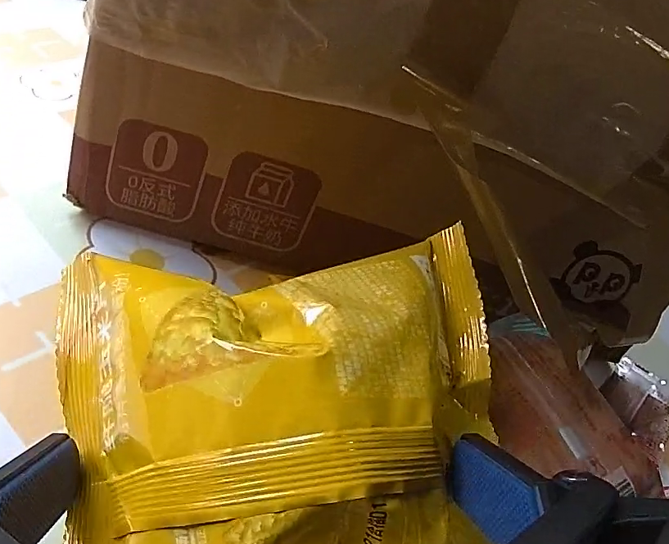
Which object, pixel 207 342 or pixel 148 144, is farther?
pixel 148 144

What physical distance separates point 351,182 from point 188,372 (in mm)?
133

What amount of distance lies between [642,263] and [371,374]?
198mm

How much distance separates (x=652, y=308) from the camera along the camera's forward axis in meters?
0.287

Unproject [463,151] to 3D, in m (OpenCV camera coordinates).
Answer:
(0.043, -0.039, 0.197)

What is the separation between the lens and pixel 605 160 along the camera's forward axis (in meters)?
0.226

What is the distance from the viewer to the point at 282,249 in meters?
0.256

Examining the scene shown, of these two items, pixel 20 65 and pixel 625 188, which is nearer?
pixel 625 188

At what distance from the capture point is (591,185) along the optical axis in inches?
9.16

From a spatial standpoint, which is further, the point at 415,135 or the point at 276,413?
the point at 415,135

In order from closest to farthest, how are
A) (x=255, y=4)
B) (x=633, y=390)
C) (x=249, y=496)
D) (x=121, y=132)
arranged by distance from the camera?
(x=249, y=496) → (x=255, y=4) → (x=121, y=132) → (x=633, y=390)

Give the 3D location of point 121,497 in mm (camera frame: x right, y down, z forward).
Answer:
(-41, 44, 108)

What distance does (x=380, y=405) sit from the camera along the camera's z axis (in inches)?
4.80

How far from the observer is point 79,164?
0.227 meters

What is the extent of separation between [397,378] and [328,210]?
0.125m

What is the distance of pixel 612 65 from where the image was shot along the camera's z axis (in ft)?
0.653

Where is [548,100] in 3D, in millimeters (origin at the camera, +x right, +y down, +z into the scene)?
(78, -62, 208)

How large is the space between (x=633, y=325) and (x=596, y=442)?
125 mm

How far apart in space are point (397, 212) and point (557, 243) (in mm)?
73

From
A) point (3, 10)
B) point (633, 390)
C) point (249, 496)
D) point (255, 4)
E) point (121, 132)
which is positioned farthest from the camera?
point (3, 10)

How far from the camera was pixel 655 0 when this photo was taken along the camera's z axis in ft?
0.595

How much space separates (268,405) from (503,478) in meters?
0.047

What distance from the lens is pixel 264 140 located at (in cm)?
22.1
